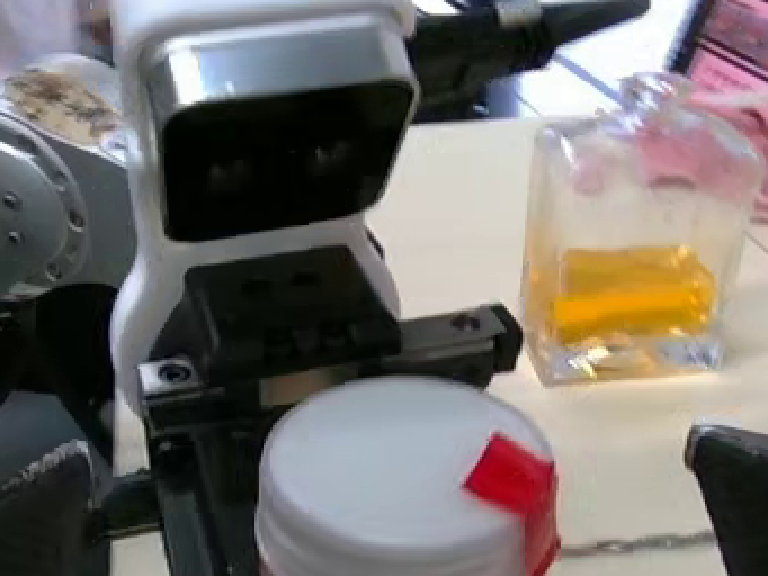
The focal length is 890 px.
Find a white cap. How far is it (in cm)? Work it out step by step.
Pixel: (395, 572)
Endpoints: (257, 516), (522, 531)
Span in pixels = sqrt((522 - 257)^2 + (531 - 516)^2) = 265 px
Physical span ≈ 3.1 cm
Distance from the camera = focal length * physical span / span in pixels = 890 * 3.1 / 265 = 10.4 cm
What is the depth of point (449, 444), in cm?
10.8
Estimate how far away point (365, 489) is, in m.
0.102
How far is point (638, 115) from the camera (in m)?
0.400
